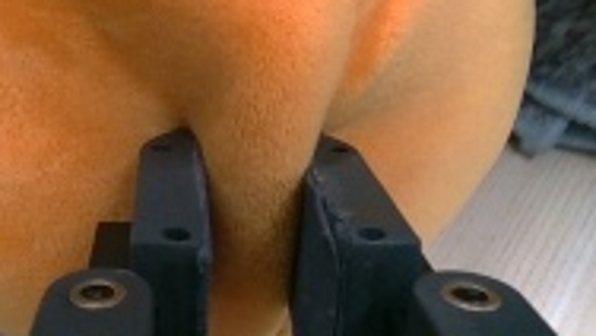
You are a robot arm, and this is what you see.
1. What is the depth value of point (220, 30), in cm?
Its depth is about 9.2 centimeters.
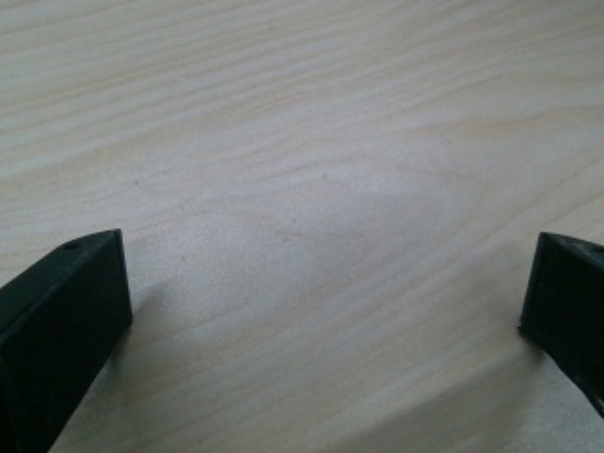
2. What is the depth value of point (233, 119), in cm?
Its depth is about 12.4 centimeters.
